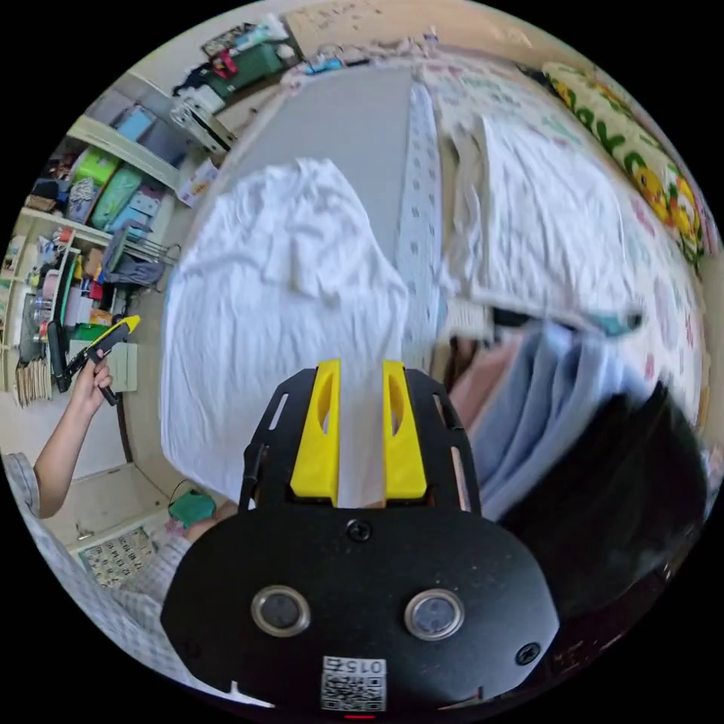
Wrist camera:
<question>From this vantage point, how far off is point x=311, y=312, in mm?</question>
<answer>370</answer>
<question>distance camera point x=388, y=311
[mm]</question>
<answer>345</answer>
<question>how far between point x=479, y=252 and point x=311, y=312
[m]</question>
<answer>0.317</answer>
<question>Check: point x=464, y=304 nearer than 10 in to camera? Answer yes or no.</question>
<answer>no</answer>
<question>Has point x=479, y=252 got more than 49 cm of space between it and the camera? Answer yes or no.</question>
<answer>no</answer>
